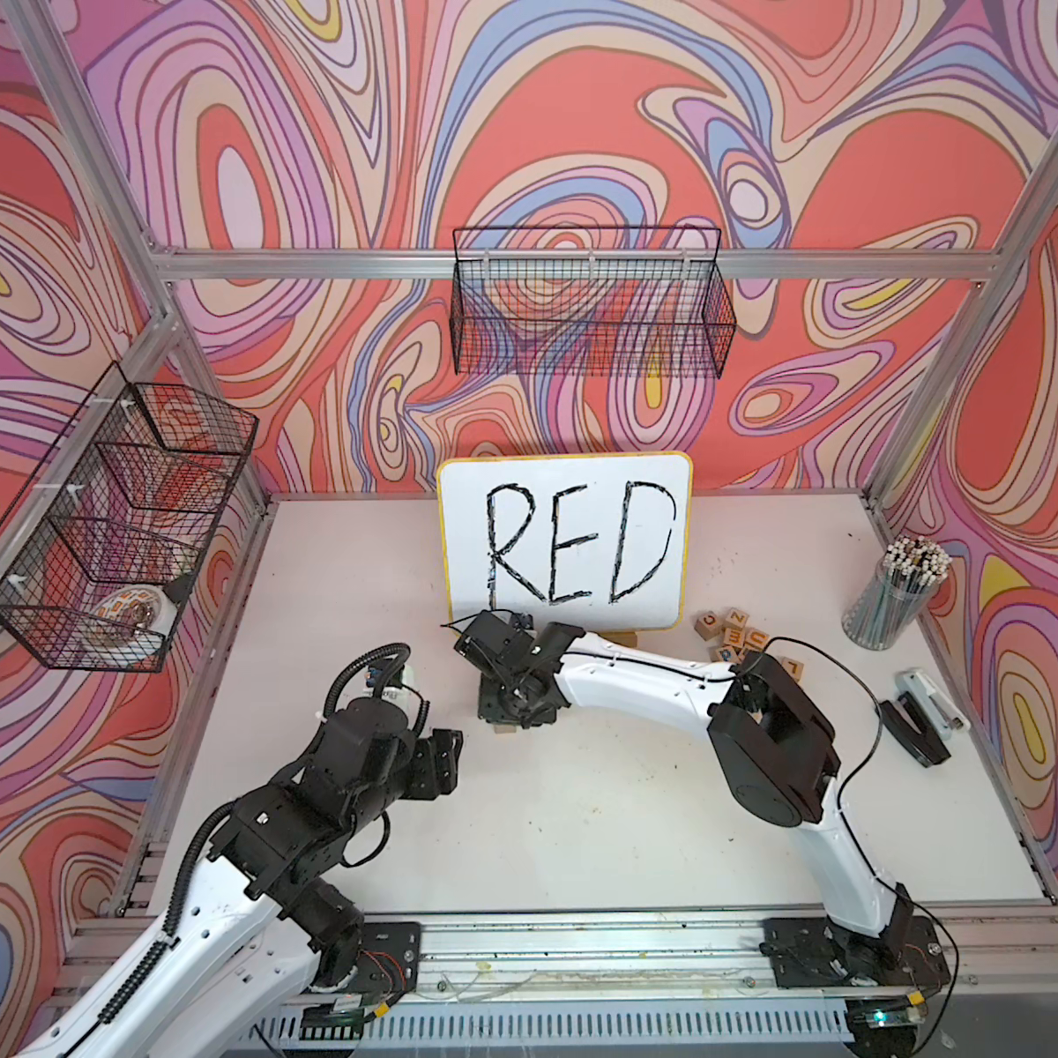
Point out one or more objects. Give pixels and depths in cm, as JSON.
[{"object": "cup of pencils", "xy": [912, 568], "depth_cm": 88.7}, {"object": "tape roll in basket", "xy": [151, 607], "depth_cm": 73.7}, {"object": "aluminium base rail", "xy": [560, 987], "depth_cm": 73.9}]
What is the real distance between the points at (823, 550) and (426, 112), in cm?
90.7
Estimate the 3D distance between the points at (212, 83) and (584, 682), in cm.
81.7
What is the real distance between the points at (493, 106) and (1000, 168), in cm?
65.6
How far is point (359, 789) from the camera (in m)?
0.57
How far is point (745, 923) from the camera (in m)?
0.79
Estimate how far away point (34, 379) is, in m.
0.72
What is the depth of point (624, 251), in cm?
91.8
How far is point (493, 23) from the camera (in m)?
0.73
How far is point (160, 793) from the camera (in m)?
0.92
